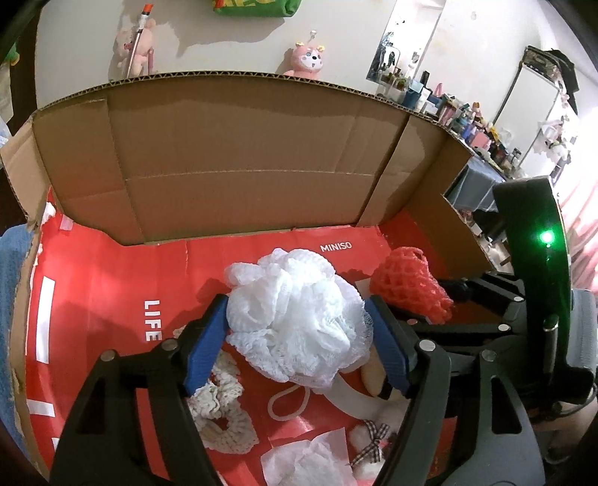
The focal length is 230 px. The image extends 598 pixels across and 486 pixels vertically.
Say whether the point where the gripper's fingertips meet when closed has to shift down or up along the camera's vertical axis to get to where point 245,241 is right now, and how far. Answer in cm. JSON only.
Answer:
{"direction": "up", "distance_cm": 3.2}

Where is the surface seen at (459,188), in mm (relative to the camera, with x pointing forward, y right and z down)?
(642, 567, -175)

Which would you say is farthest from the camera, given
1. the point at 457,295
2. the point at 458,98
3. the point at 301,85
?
the point at 458,98

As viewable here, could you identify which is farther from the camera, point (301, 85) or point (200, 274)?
point (200, 274)

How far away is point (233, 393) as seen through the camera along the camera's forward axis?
0.10 m

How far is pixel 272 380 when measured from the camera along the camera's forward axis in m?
0.13

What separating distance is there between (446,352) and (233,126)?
155 mm

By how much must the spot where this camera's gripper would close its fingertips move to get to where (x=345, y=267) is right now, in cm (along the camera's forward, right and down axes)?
(7.7, 4.5, -0.8)

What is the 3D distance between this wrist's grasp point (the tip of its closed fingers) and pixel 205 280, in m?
0.08

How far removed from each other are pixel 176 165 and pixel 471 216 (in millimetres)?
1501

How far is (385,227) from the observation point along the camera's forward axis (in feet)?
0.84

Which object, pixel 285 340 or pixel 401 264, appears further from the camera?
pixel 401 264

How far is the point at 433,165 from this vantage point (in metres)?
0.20

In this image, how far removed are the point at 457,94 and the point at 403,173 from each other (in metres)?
1.51

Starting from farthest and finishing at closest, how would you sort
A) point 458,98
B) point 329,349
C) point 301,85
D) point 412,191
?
point 458,98, point 412,191, point 301,85, point 329,349

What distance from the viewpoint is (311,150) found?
6.12 inches

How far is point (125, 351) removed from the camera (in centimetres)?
11.0

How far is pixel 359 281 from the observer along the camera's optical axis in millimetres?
202

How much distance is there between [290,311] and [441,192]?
19.9cm

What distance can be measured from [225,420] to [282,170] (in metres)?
0.17

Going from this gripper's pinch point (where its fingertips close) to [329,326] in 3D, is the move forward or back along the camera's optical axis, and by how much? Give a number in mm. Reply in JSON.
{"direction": "back", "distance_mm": 35}

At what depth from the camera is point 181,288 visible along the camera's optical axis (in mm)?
155

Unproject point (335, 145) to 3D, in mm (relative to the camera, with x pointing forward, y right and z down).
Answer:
(158, 28, -68)

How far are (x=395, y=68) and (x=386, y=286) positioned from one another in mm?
1228

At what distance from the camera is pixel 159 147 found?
0.376ft

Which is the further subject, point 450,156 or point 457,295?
point 450,156

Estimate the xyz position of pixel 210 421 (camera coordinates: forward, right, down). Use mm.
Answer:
(92, -48, 102)
